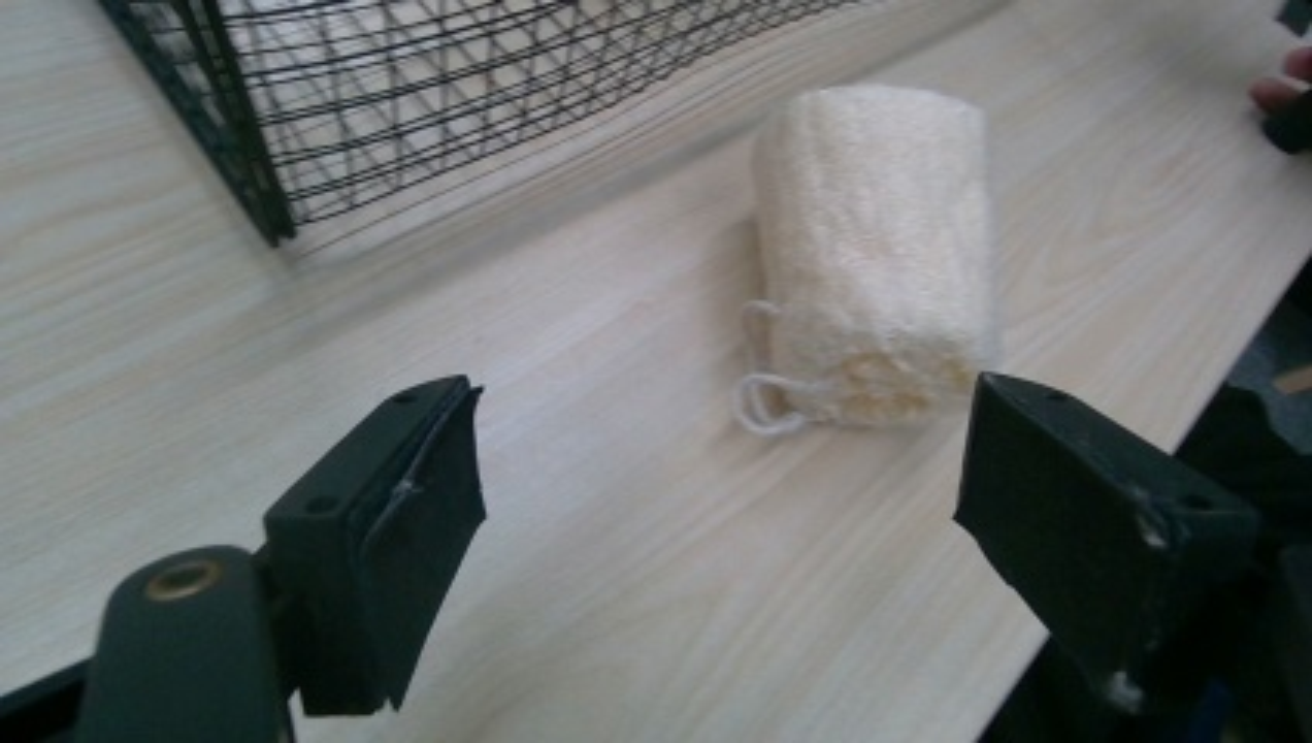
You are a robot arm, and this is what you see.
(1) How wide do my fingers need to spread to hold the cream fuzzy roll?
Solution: About 2.2 inches, judging by the image.
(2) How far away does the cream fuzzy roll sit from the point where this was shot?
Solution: 6.0 inches.
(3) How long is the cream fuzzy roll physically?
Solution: That's around 3.5 inches.
